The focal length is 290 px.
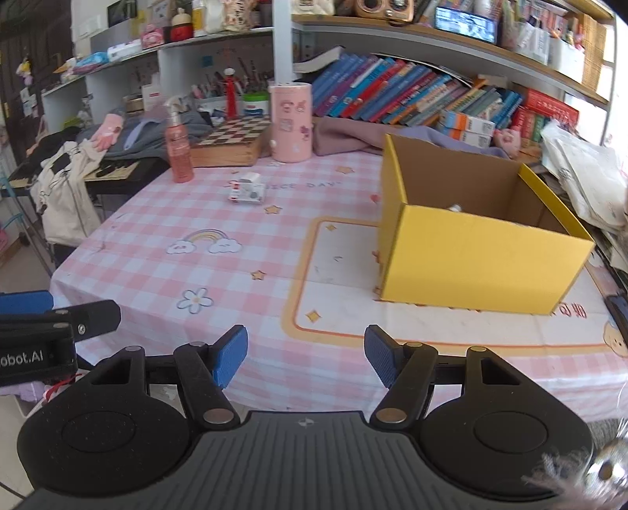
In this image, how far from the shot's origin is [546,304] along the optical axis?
0.27 meters

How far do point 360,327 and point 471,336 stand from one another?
121 millimetres

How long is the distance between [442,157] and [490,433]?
42.6 centimetres

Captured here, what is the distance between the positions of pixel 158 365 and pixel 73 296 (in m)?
0.38

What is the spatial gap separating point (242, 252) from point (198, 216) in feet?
0.41

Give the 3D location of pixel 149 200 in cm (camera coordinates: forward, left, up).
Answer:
(47.1, 29.9, 10.2)

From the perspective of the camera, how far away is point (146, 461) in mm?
36

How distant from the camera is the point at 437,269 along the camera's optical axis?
0.27 meters

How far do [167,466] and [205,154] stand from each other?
2.004 feet

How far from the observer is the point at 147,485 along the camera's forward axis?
0.100 feet

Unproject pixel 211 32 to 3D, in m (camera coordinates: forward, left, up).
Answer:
(0.530, 0.243, 0.544)

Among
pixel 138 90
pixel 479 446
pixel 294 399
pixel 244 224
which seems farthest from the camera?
pixel 138 90

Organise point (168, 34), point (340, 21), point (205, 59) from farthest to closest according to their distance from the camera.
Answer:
point (205, 59)
point (168, 34)
point (340, 21)

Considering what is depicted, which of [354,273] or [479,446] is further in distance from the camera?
[354,273]

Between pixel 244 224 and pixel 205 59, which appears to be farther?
pixel 205 59

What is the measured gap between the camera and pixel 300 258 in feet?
1.17

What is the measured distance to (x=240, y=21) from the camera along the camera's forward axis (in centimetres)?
55.3

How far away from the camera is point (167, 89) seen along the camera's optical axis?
75.2 cm

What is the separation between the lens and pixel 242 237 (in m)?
0.39

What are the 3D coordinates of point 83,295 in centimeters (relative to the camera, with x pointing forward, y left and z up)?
(30.1, 30.6, -5.2)

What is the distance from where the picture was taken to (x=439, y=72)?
24.15 inches

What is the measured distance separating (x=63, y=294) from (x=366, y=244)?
1.506 ft
